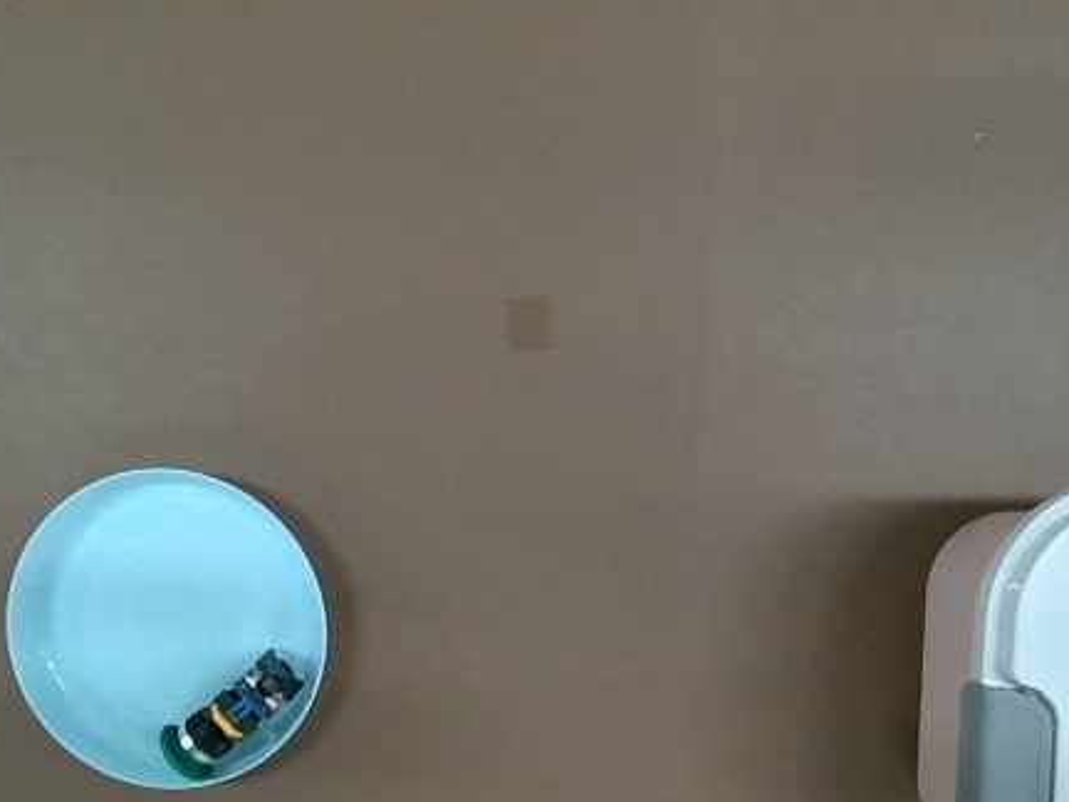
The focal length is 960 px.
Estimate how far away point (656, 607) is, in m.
0.553
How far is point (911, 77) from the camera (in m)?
0.518
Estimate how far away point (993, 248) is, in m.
0.526
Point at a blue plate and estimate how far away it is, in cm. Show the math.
Position in the image: (159, 580)
Edge pixels: (165, 469), (165, 788)
Apparent size = 788 - 469 = 319 px
Actual size ≈ 18.4 cm
Depth = focal length * actual size / apparent size = 960 * 18.4 / 319 = 55.4 cm
